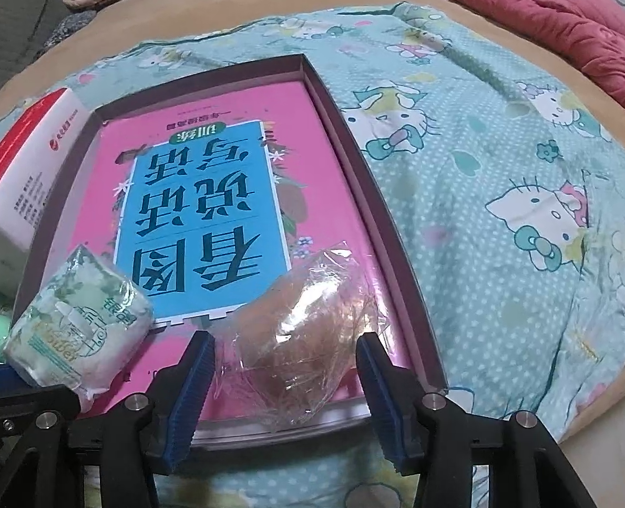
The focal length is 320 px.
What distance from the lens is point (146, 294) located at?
0.17 meters

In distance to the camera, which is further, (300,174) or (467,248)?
(300,174)

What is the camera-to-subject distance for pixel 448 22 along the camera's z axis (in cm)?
36.1

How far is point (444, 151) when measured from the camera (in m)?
0.22

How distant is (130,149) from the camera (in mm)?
252

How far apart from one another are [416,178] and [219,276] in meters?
0.14

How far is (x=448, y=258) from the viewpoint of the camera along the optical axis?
17.2 centimetres

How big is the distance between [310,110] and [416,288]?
0.19 m

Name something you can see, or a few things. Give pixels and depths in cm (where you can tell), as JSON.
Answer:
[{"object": "green-printed tissue pack", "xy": [80, 321], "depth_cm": 12.8}, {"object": "shallow box", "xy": [348, 148], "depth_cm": 20.2}, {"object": "pink quilt", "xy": [558, 0]}]

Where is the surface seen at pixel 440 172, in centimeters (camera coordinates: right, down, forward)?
(8.9, -5.6, 20.9)

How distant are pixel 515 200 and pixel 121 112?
362 mm

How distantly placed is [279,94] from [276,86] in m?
0.02

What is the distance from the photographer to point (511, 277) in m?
0.16

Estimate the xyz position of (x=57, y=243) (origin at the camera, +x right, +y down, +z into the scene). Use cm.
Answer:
(-19.0, -0.8, 18.8)

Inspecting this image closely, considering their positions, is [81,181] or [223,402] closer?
[223,402]

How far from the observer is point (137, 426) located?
0.209ft

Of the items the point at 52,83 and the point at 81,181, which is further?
the point at 52,83

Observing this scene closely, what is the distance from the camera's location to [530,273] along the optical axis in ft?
0.54
